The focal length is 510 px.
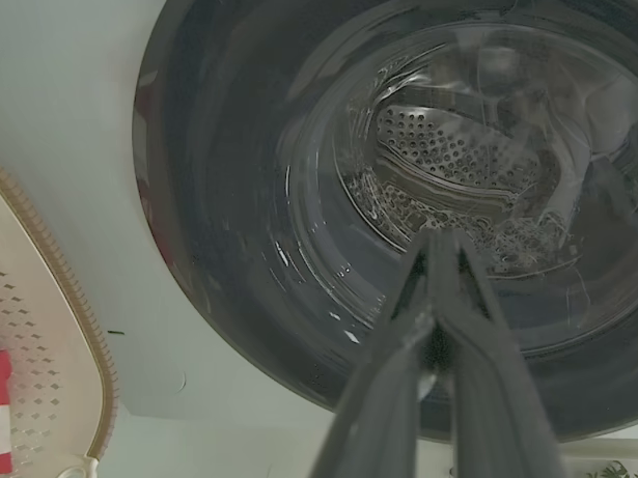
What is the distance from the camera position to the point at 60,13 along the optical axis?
0.382 m

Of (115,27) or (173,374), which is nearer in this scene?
(115,27)

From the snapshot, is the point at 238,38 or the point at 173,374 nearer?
the point at 238,38

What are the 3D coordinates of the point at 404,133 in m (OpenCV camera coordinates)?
(0.070, -0.087, 0.409)

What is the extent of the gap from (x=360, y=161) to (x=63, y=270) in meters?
0.252

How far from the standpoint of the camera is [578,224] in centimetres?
38.9

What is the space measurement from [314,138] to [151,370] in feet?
1.224

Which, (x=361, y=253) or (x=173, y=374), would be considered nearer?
(x=361, y=253)

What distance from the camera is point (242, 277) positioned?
0.448m

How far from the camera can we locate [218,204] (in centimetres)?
41.3

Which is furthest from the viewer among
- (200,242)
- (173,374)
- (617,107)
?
(173,374)

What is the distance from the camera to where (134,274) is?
528 mm

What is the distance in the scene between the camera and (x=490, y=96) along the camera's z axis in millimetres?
364

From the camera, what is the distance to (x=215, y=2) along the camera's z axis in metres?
0.321

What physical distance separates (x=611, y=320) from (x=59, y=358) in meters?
0.485

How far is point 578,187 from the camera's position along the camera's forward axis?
37.3 centimetres

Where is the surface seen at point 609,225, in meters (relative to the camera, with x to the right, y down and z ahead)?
(0.233, -0.011, 0.370)

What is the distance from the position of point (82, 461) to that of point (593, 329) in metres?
0.460

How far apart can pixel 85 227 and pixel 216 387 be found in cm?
23.2

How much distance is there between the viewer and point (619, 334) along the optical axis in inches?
15.51

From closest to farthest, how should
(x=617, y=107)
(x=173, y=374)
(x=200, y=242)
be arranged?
(x=617, y=107) < (x=200, y=242) < (x=173, y=374)

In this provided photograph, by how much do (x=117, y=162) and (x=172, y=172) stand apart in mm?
75

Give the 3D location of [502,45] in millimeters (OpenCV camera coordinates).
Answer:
(124, -134, 326)
